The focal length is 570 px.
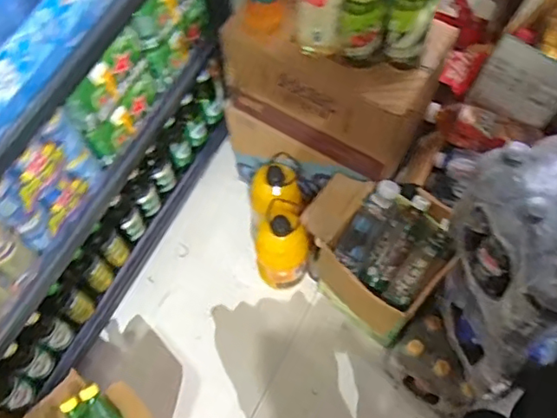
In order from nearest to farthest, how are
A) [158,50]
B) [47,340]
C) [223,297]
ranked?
[158,50] < [47,340] < [223,297]

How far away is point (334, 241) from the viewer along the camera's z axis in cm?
114.7

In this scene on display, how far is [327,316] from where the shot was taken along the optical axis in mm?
1377

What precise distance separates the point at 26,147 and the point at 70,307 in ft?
1.486

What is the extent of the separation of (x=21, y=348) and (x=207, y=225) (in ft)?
1.868

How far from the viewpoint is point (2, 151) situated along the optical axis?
31.24 inches

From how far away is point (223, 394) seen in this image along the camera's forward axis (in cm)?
131.1

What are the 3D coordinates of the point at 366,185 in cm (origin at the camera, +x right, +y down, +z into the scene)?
(17.4, -4.7, 112.4)

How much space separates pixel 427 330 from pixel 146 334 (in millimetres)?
662

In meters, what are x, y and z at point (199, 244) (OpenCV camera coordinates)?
(-0.209, 0.093, 1.497)

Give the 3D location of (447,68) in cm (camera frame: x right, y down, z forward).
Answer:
(38.0, -31.5, 129.1)

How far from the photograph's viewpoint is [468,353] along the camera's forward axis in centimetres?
101.5

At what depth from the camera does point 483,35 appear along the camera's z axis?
1.380 meters

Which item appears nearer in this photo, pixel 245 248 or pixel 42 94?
pixel 42 94

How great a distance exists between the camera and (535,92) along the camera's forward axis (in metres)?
1.068

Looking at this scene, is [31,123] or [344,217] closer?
[31,123]

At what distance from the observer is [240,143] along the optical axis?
133.7cm

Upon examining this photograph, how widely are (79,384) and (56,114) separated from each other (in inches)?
20.70

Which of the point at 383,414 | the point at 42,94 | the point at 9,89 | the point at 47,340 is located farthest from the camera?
the point at 383,414

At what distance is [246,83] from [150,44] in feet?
0.644

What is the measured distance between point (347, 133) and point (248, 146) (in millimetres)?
326

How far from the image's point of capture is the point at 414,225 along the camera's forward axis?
1098 millimetres

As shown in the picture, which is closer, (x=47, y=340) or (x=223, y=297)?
(x=47, y=340)
